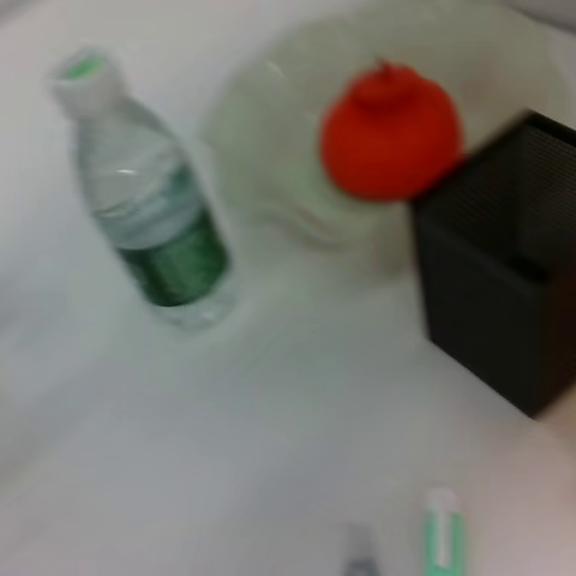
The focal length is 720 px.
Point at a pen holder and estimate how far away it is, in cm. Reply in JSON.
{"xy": [515, 276], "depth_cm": 27.9}
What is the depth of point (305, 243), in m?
0.466
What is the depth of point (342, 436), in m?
0.375
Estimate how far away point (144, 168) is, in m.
0.359
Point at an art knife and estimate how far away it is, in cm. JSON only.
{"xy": [442, 528], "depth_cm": 33.4}
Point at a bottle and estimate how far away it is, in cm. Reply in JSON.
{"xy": [148, 210], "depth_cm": 36.9}
